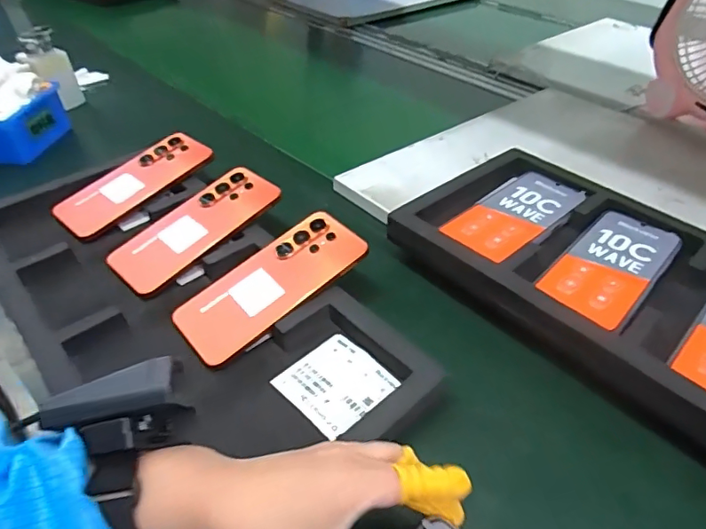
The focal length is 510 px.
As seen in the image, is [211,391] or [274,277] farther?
[274,277]

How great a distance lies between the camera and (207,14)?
1.379 m

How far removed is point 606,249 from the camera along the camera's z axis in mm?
475

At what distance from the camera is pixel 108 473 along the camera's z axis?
272mm

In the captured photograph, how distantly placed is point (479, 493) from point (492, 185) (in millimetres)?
337

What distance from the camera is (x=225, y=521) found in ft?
0.862

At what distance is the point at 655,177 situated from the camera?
63.0 cm

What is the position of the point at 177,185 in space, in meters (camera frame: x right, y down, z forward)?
(-0.198, -0.090, 0.593)

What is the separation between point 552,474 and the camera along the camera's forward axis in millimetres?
362

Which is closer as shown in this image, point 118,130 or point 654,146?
point 654,146

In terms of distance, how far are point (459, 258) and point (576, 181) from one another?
20.3 centimetres

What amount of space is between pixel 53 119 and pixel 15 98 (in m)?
0.059

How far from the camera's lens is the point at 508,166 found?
590 mm

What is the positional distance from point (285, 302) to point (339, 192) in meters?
0.221

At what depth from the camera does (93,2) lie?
52.24 inches

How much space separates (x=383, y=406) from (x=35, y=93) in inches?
24.59

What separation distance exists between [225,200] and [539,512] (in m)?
0.413

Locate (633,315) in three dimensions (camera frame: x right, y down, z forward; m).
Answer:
(0.230, 0.042, 0.408)

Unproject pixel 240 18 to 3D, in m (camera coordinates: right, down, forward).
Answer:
(-0.296, -0.650, 1.374)

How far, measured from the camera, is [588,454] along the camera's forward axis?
0.368 meters

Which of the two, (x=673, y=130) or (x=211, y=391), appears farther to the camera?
(x=673, y=130)

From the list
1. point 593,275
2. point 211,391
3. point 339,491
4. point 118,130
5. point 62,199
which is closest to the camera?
point 339,491

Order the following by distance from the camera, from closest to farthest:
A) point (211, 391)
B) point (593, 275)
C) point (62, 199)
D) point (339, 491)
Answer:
point (339, 491) < point (211, 391) < point (593, 275) < point (62, 199)
